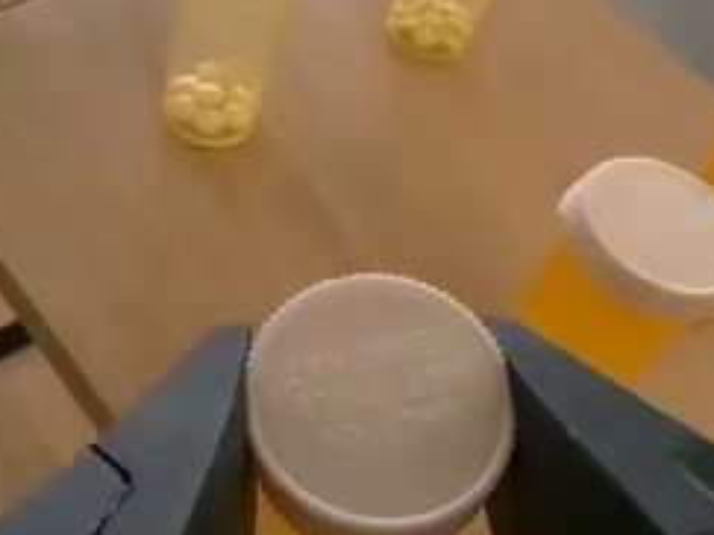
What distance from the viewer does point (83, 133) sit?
204mm

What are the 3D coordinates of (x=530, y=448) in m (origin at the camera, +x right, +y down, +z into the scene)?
(0.015, 0.016, 0.086)

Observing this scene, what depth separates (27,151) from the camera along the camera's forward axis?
198 millimetres

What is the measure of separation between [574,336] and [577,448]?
7.6 centimetres

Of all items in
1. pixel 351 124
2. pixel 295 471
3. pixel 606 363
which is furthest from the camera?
pixel 351 124

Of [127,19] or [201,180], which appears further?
[127,19]

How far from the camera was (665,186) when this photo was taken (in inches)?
5.80

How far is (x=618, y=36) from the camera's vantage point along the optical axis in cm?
27.7

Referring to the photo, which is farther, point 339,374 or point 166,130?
point 166,130

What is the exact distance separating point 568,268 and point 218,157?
0.305 ft

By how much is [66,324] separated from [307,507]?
10.6 centimetres

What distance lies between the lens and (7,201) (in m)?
0.189

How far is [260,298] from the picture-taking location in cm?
19.1

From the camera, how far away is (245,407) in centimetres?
8.5

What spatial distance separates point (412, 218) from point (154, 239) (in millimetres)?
58

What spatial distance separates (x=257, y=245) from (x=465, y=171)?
0.058m

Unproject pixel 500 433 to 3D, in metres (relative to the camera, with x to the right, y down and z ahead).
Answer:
(0.013, 0.015, 0.090)

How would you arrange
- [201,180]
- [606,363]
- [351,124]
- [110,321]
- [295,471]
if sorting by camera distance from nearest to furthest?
[295,471] < [606,363] < [110,321] < [201,180] < [351,124]

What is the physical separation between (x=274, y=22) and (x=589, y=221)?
8.5 centimetres

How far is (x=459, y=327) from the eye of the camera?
0.309 feet

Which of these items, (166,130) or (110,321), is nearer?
(110,321)

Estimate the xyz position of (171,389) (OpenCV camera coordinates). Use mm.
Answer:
(-17, 11, 86)

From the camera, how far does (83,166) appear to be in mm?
199
